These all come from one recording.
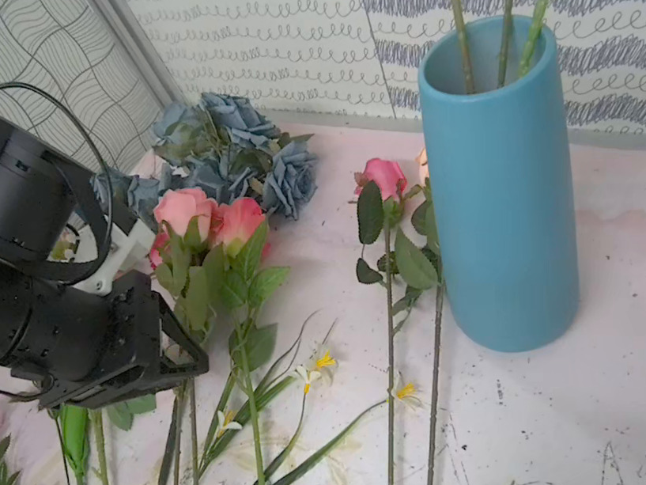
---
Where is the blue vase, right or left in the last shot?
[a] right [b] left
[a] right
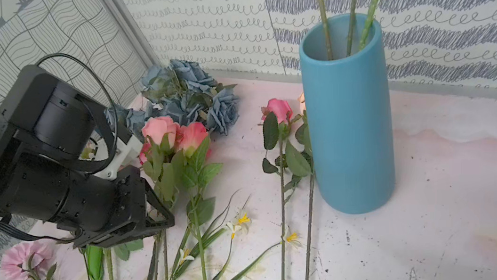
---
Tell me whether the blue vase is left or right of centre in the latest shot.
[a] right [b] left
[a] right
